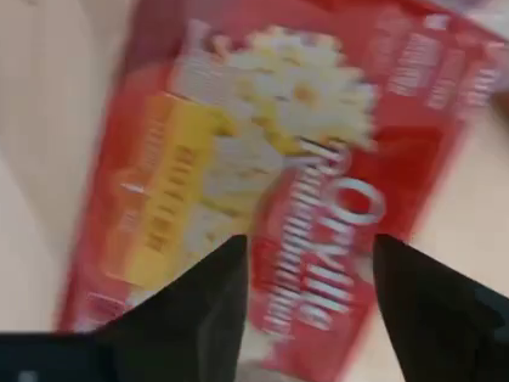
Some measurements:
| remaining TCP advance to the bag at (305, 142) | 0.009m |
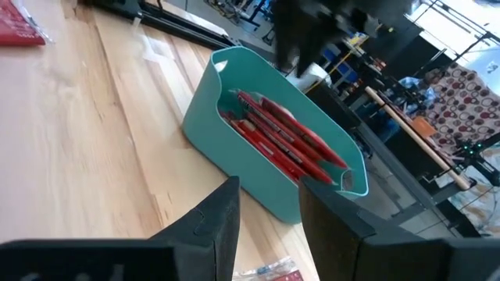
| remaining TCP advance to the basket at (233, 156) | 0.213m |
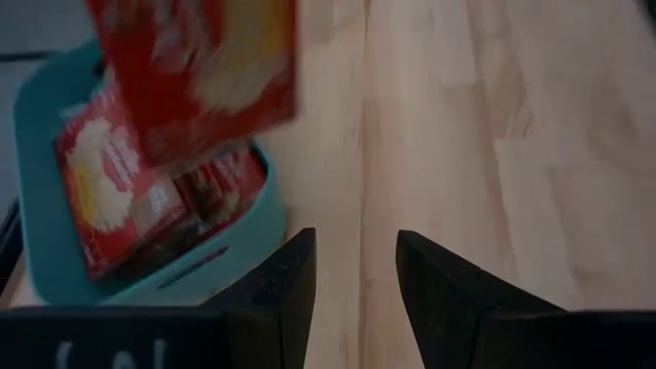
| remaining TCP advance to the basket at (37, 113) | 0.213m |
